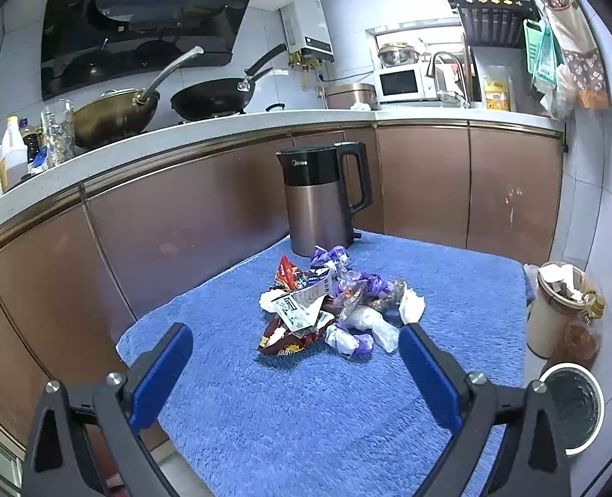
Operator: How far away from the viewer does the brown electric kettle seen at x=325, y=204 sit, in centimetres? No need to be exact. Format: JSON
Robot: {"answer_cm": 54}
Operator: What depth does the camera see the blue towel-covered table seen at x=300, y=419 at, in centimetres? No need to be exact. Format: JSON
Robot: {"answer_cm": 23}
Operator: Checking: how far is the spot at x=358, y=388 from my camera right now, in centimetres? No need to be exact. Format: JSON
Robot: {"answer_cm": 26}
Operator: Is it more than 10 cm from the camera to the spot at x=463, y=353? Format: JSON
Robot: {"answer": true}
